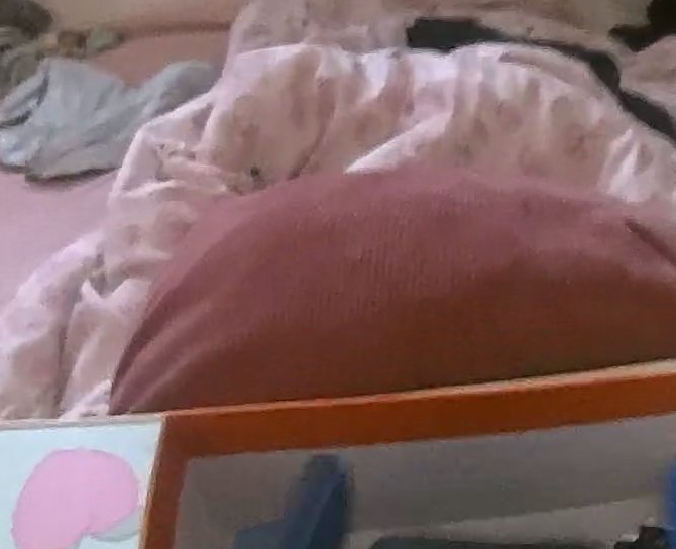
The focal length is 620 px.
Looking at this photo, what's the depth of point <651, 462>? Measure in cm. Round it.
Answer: 19
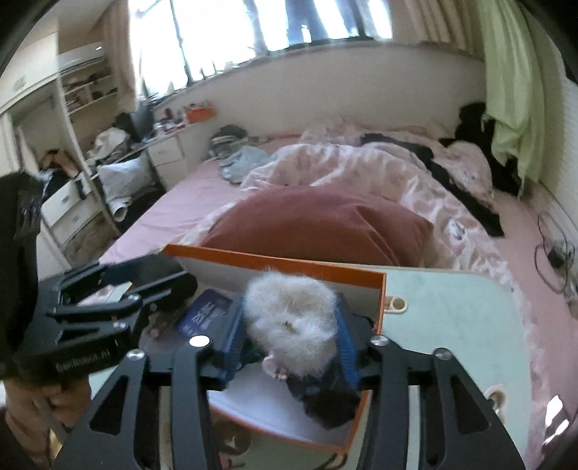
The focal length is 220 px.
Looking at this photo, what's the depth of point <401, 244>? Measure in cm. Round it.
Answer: 26
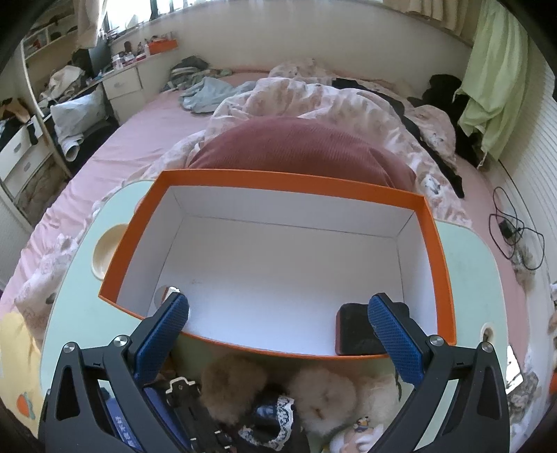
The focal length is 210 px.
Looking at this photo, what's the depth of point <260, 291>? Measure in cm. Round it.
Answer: 16
